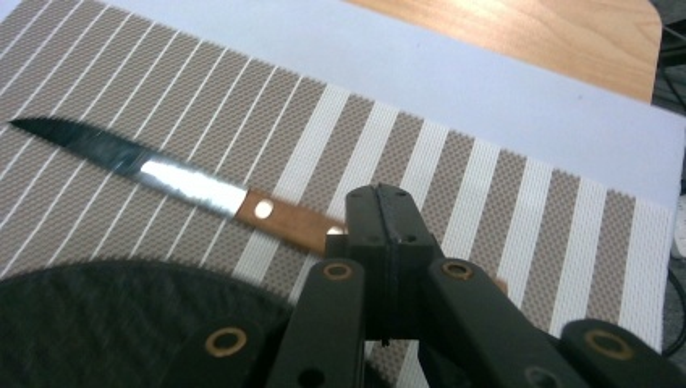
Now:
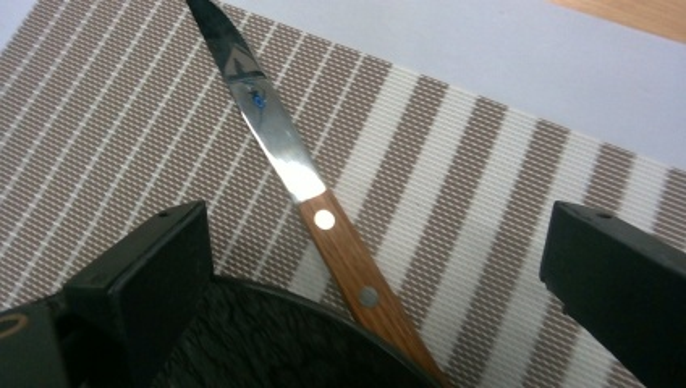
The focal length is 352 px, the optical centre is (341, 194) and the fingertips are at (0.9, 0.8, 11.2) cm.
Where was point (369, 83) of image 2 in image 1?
[307, 99]
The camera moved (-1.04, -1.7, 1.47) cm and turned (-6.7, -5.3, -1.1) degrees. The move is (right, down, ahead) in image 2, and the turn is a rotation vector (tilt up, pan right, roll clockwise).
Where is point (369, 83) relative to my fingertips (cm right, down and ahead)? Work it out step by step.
Same point in image 1: (307, 99)
Lens distortion: small
Without the rotation = (307, 99) rotated by (6.7, 5.3, 1.1) degrees = (341, 53)
Disparity in y = 53 - 83 = -30 px
Pixels from centre = 53 - 194 = -141 px
Depth = (focal length * move down - pixels from centre * move ahead) / disparity = (352 * (-1.7) - (-141) * 1.47) / (-30) = (-598.4 - (-207.27)) / (-30) = -391.13 / (-30) = 13.0 cm
Right of the camera = (x - centre x) * depth / focal length = (369 - 341) * 13.0 / 352 = 1.0 cm
Down from the camera = (y - centre y) * depth / focal length = (83 - 194) * 13.0 / 352 = -4.1 cm
Offset = (right, down, depth) - fingertips = (1.0, -4.1, 13.0) - (0.9, 0.8, 11.2) = (0.1, -4.9, 1.8) cm
Would closing now pinch that exact spot? no
